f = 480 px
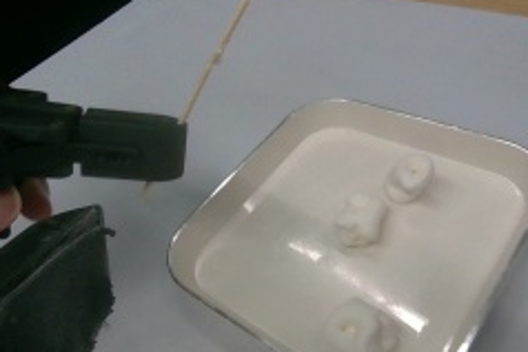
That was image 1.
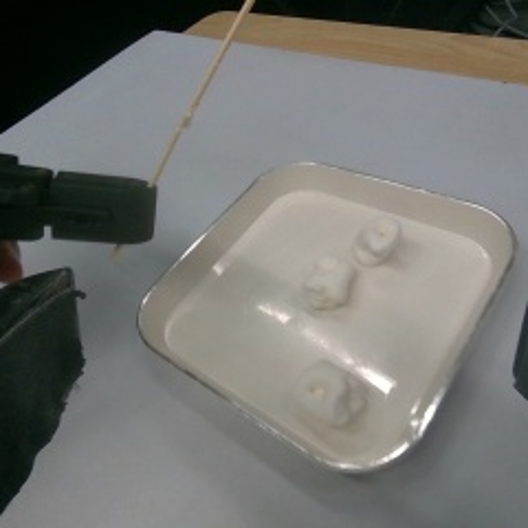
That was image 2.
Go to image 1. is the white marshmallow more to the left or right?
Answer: right
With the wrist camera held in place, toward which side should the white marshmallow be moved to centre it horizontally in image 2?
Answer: left
